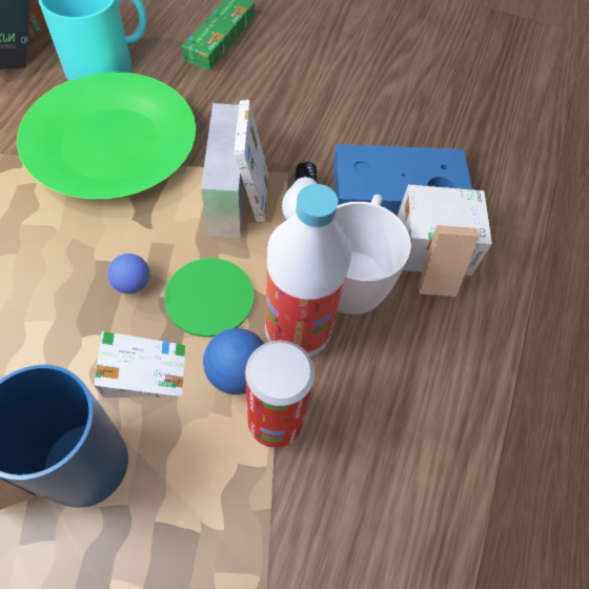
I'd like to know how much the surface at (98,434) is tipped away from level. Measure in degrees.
90
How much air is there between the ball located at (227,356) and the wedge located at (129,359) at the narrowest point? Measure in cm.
3.1
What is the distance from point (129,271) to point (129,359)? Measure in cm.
9.0
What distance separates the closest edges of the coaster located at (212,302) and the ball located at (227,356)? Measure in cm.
2.2
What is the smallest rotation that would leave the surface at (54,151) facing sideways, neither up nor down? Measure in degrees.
69
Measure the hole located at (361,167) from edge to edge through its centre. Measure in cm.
2.0
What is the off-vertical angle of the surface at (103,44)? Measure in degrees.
0
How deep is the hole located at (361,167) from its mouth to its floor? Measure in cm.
0.3
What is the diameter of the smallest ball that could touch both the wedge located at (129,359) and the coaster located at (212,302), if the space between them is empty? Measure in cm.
1.3
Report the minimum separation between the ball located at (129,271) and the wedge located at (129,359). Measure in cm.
5.1
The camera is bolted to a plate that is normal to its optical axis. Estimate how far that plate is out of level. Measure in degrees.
30
